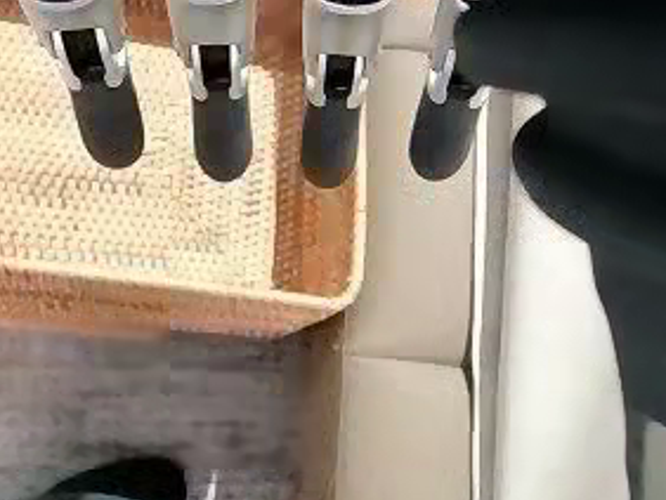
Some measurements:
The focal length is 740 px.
Q1. From where this photo was taken, how far away is point (29, 380)?
A) 22.3 in
B) 12.0 in
A1. A

Q2. From where this photo was taken, how far away is point (185, 239)?
A) 20.6 in
B) 30.5 in
A2. A

Q3. From where this photo was taken, how far away is point (440, 281)?
A) 34.7 in
B) 17.4 in
A3. B

Q4. From where this photo was taken, how far away is point (310, 119)?
A) 9.5 in
B) 6.8 in
C) 13.4 in
A4. B

Q5. From where this photo was taken, how far away is point (324, 357)?
A) 54.2 in
B) 18.4 in
C) 93.0 in
D) 31.6 in
A5. B

Q6. From where this photo was taken, how far away is point (105, 142)?
A) 13.5 in
B) 6.5 in
C) 27.8 in
A6. B

Q7. Tell me how far it is between point (324, 357) and point (440, 281).
A) 3.5 in
B) 6.4 in
A7. A

